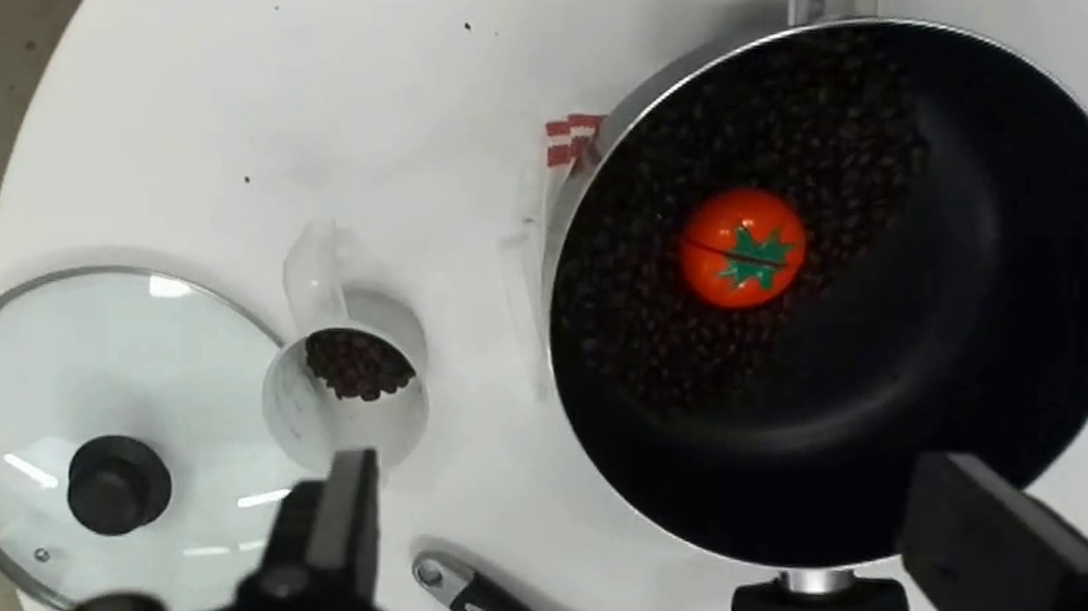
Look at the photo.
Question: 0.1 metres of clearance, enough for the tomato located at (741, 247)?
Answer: yes

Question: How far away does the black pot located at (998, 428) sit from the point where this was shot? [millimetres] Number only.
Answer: 443

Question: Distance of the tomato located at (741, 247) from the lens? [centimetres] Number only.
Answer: 49

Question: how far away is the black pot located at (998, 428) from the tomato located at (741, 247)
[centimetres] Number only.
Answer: 15

